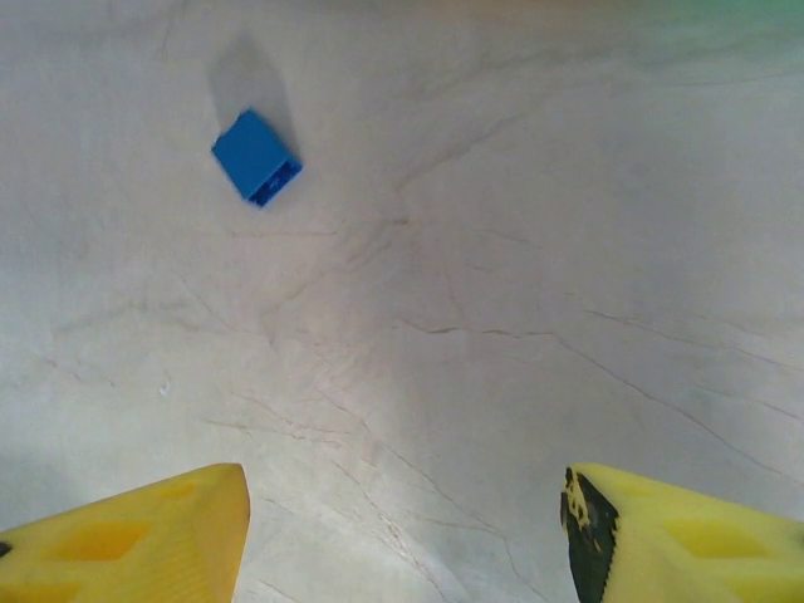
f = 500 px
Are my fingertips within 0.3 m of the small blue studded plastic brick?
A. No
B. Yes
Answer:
B. Yes
